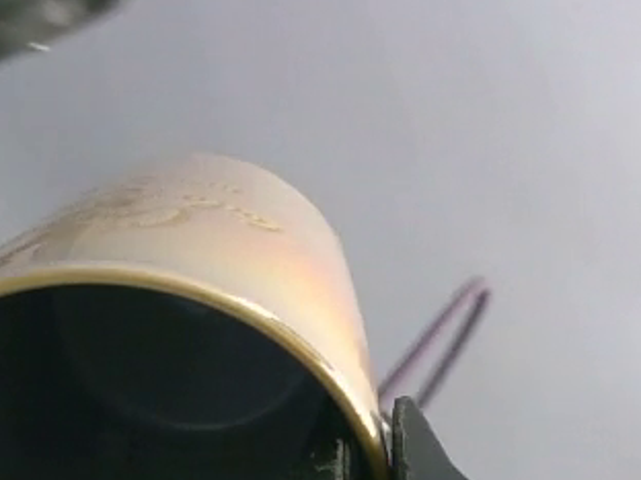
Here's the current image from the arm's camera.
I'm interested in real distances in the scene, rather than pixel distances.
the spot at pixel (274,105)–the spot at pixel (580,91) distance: 322 mm
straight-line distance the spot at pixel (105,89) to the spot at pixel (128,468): 767 mm
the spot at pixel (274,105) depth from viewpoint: 877 mm
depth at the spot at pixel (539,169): 847 mm
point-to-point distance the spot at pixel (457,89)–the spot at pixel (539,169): 121 mm
